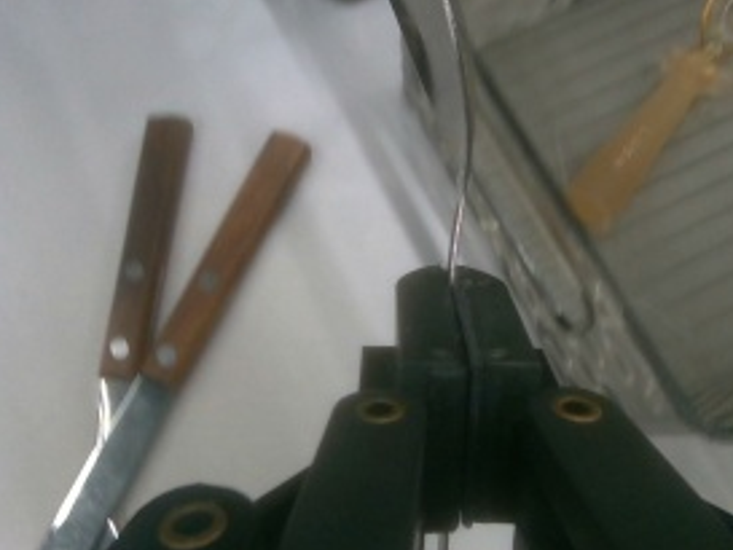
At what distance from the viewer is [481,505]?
79mm

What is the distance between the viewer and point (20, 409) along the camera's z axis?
202mm

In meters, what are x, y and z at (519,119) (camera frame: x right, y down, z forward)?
(0.058, -0.059, 0.217)

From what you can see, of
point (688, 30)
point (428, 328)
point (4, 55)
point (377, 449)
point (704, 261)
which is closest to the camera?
point (377, 449)

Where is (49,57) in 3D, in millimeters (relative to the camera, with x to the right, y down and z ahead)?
(-128, -88, 241)

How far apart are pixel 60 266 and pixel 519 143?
174 millimetres

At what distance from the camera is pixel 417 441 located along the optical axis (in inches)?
2.59

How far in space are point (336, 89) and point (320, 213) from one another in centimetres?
5.2

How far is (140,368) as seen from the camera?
0.641 ft

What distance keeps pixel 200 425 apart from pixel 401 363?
13.4cm

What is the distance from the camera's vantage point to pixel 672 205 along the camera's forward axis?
0.669 feet

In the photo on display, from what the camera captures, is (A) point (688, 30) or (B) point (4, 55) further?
(B) point (4, 55)

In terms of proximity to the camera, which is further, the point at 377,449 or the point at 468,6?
the point at 468,6

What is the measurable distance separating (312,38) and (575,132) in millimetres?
110

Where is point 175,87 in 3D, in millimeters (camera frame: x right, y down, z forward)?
(-75, -74, 233)

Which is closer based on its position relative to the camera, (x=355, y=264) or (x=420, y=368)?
(x=420, y=368)

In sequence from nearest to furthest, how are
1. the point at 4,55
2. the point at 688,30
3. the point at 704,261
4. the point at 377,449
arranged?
1. the point at 377,449
2. the point at 704,261
3. the point at 688,30
4. the point at 4,55

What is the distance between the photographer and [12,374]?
20.6 cm

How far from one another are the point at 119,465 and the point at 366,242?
0.356 feet

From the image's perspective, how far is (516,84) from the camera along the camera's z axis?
221mm

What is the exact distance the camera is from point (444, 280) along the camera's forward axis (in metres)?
0.12

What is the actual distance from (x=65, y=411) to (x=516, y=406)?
6.87 inches

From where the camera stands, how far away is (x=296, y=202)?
0.709 ft
